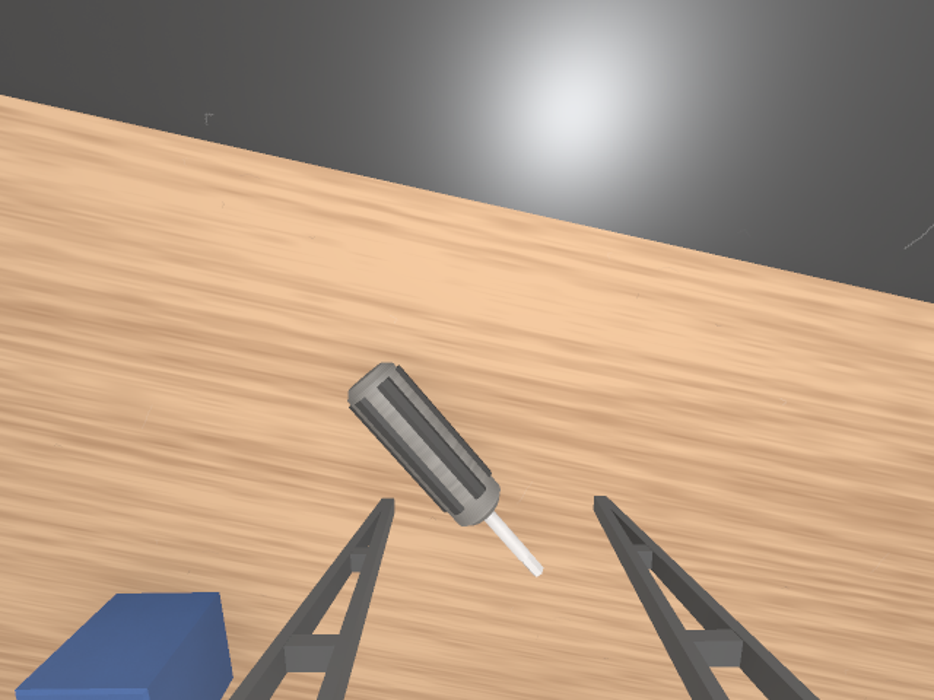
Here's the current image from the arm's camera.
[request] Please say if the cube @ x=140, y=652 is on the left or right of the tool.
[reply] left
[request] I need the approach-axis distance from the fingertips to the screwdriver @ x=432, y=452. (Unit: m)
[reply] 0.016 m
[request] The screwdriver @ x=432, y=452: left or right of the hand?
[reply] left
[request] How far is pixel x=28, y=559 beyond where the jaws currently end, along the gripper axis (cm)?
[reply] 4.2 cm
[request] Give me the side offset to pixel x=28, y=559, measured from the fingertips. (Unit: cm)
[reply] left: 20.8 cm
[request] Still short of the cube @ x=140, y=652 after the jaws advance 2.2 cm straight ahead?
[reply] no
